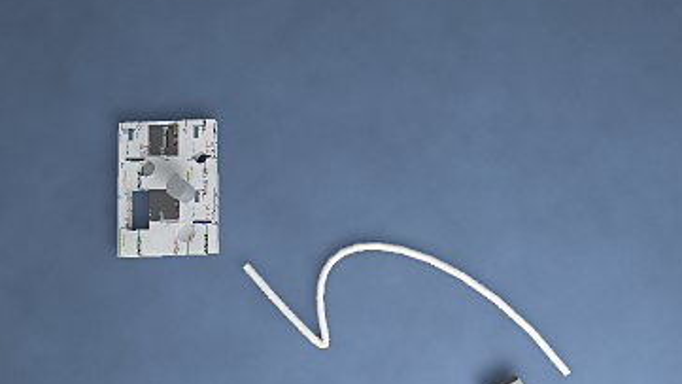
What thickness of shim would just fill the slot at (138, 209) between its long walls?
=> 0.02m
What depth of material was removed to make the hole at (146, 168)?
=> 0.01m
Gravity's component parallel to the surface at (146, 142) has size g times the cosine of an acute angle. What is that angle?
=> 90 deg
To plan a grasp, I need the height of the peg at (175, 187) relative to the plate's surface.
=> 0.03m
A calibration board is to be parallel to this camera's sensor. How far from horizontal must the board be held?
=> 10 deg
